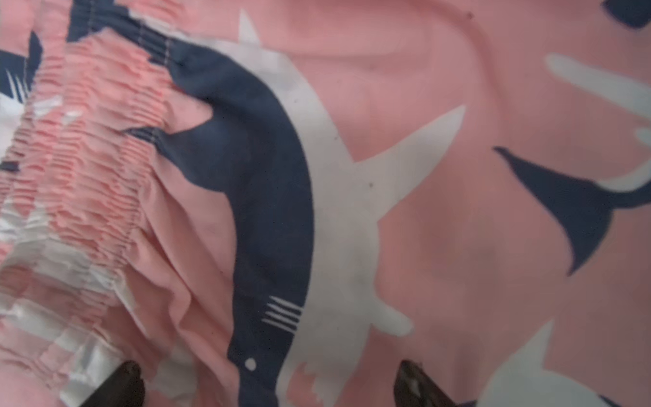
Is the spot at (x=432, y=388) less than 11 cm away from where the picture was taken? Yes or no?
Yes.
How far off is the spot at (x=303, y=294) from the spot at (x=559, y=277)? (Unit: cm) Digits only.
7.5
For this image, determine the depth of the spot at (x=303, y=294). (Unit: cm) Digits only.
10.8
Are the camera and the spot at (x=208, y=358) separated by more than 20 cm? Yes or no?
No.
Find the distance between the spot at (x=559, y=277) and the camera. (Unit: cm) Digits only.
11.2
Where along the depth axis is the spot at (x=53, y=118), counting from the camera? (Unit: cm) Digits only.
7.6
